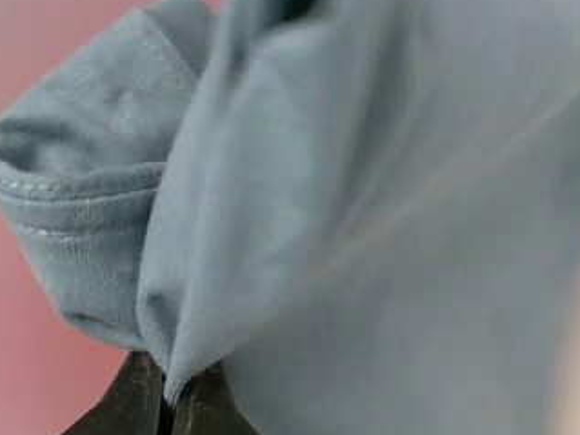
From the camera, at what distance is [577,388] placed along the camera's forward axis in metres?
0.37

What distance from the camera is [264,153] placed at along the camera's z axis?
0.12m

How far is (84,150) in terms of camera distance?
12.2cm

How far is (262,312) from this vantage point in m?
0.13

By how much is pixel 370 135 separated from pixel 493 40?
0.101 ft

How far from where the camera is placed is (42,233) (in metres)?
0.12

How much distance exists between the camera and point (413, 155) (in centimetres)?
14.3

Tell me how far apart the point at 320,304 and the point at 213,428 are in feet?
0.20

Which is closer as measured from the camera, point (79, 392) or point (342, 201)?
point (342, 201)

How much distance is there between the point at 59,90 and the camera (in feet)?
0.41

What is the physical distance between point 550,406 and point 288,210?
28.1 cm

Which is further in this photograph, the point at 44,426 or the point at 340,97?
the point at 44,426

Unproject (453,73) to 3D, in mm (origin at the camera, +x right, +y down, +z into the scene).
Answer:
(30, -26, 140)

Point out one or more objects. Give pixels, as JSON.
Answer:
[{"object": "teal-blue t-shirt", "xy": [404, 206]}]

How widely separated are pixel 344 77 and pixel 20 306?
35.6 cm

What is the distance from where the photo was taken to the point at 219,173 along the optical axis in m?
0.12

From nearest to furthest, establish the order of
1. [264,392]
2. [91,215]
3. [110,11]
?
[91,215] < [264,392] < [110,11]

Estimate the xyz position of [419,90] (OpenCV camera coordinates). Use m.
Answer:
(0.023, -0.023, 0.137)
